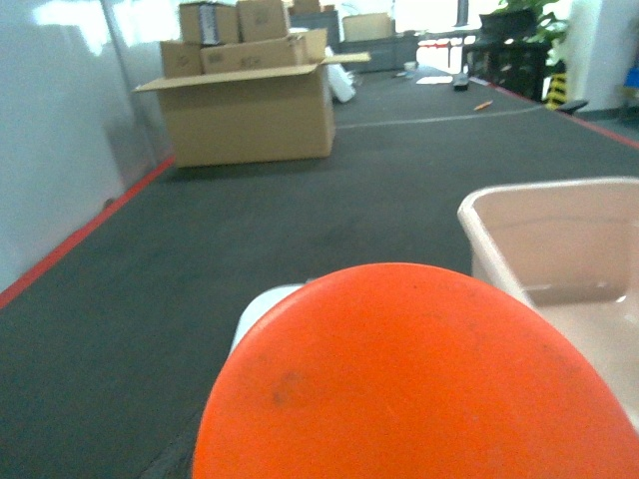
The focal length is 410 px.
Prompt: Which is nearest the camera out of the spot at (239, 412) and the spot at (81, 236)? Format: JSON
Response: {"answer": "spot at (239, 412)"}

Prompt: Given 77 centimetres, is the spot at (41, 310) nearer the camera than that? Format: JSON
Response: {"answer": true}

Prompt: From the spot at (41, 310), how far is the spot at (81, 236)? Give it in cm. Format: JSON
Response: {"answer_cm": 28.0}

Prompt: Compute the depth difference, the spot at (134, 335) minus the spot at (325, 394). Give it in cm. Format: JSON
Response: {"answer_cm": 47.1}

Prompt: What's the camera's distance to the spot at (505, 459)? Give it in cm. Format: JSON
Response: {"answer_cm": 5.9}

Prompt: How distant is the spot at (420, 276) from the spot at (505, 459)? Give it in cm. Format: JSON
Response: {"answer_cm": 3.4}

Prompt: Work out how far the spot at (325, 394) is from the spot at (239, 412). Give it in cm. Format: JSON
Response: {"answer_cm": 1.5}

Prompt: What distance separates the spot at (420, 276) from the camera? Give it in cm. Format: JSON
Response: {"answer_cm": 8.0}

